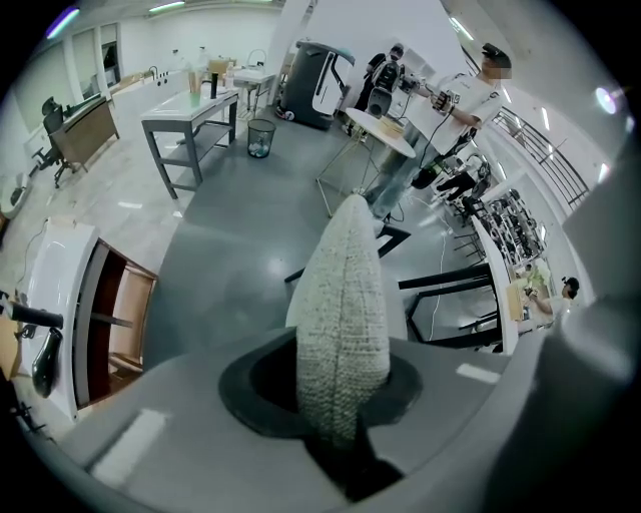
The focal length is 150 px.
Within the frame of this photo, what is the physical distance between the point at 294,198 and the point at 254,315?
0.839m

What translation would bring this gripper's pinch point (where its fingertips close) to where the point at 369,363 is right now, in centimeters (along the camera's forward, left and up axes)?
(-5.1, -1.6, 0.3)

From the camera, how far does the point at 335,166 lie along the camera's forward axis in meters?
1.478

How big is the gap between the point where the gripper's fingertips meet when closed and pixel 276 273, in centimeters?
76.1

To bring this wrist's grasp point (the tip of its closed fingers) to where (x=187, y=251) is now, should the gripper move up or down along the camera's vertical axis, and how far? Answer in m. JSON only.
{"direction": "up", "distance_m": 0.065}

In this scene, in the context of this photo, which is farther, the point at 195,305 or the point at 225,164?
the point at 225,164

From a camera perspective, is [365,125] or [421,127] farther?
[421,127]

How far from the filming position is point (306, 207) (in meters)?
1.099

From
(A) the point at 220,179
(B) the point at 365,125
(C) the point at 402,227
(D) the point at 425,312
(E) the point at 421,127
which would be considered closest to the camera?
(B) the point at 365,125

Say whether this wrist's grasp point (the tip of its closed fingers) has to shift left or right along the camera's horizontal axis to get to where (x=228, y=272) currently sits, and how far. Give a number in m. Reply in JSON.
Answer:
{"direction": "left", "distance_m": 0.475}

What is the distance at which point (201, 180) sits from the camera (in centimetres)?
87.5

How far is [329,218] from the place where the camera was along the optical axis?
3.721 feet

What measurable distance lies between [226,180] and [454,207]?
450.5 cm

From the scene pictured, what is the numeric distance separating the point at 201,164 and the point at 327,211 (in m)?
1.117

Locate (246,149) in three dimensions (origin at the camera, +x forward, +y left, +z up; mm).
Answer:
(1146, 632, 952)

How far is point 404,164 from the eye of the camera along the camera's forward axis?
92.7cm

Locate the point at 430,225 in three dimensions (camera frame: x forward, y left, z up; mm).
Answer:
(1834, -1615, 401)

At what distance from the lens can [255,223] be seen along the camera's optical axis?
90.3cm

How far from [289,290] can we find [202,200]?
814mm

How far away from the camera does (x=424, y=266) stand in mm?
1414

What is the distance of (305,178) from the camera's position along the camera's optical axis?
123.4 centimetres

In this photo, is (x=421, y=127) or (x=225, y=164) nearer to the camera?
(x=421, y=127)

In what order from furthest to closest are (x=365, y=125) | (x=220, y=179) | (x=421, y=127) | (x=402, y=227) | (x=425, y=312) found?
(x=402, y=227) > (x=425, y=312) > (x=220, y=179) > (x=421, y=127) > (x=365, y=125)

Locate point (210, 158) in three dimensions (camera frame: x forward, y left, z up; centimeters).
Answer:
(100.9, 90.1, 81.6)

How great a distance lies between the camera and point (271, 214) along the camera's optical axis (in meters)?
0.970

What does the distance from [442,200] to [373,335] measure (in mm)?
3913

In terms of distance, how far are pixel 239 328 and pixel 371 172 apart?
2.040m
